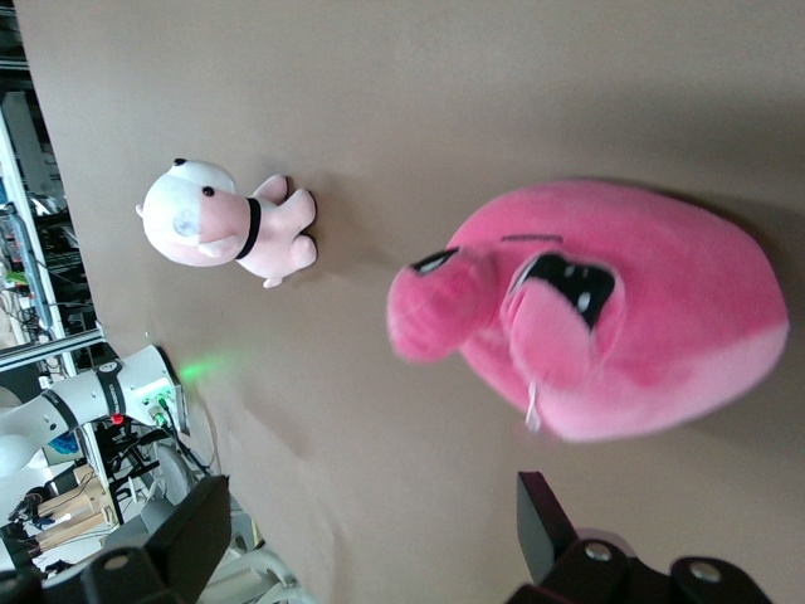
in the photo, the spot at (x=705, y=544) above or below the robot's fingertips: below
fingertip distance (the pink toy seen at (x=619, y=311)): 4.9 in
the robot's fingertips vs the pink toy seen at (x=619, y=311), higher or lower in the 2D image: lower
